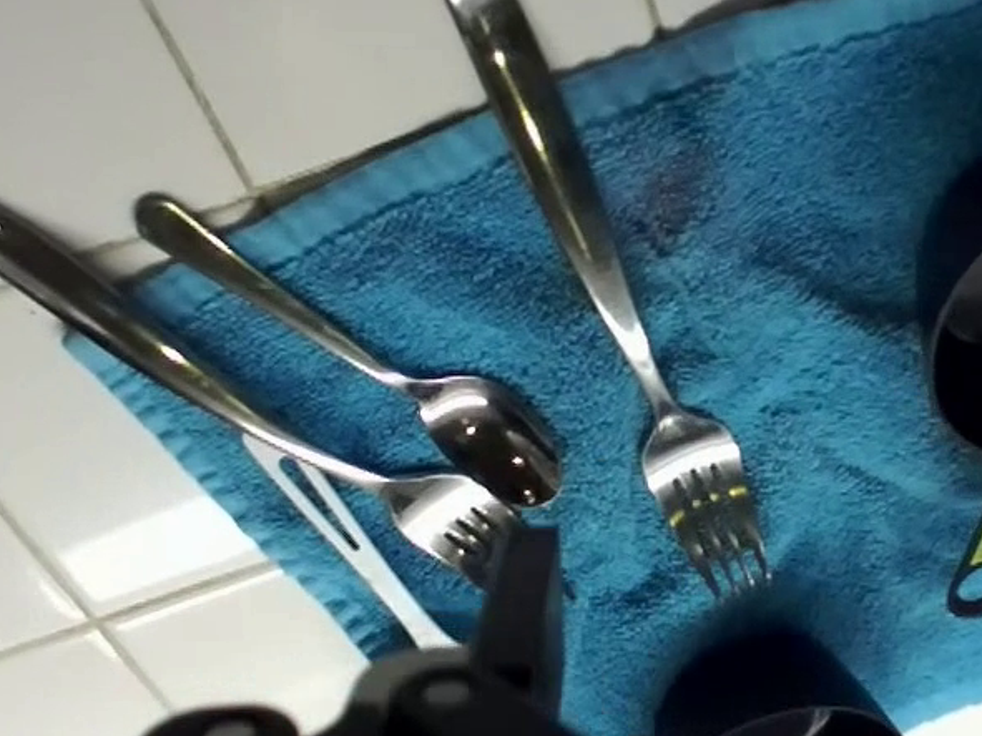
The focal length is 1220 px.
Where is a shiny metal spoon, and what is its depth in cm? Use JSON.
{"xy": [489, 431], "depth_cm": 34.8}
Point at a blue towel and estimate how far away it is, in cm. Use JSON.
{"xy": [783, 128], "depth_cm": 32.1}
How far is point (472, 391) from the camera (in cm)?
34.3
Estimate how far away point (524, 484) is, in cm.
35.8
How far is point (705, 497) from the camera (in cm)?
37.9
